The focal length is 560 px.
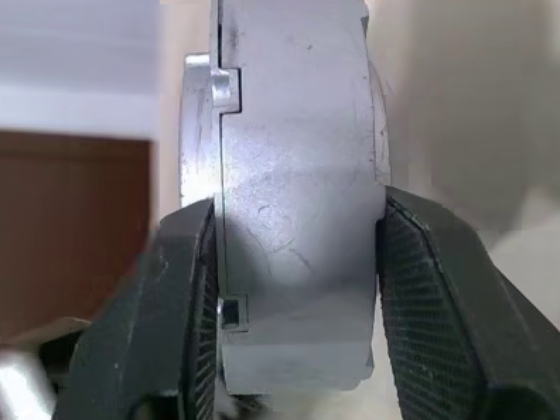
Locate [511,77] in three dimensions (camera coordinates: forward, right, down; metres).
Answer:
(0.131, 0.054, -0.031)

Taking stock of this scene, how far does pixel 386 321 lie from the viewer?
0.095m

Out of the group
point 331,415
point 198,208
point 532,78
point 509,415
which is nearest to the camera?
point 509,415

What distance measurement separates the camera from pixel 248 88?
0.304ft

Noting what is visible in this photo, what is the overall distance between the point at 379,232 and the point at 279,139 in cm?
2.3

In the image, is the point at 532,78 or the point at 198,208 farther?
the point at 532,78

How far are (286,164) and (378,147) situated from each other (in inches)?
0.62

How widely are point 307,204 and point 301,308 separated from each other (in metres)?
0.017

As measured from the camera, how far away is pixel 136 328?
0.066m

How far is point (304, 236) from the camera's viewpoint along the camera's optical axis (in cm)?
9.1

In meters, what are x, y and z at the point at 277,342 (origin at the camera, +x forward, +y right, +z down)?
(0.096, 0.000, 0.022)

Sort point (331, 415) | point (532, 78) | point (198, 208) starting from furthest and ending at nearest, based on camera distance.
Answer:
point (331, 415), point (532, 78), point (198, 208)

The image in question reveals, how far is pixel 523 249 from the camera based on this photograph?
12.7cm

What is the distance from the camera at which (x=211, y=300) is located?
8.0 cm

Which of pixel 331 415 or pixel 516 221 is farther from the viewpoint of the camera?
pixel 331 415

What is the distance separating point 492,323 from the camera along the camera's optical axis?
6.6 cm

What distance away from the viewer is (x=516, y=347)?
0.065 m

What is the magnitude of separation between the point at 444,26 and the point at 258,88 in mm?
85

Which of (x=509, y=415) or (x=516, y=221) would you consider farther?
(x=516, y=221)

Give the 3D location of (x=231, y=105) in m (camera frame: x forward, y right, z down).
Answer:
(0.092, -0.008, -0.018)

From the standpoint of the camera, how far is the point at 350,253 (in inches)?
3.58

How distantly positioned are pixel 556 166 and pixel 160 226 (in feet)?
0.279
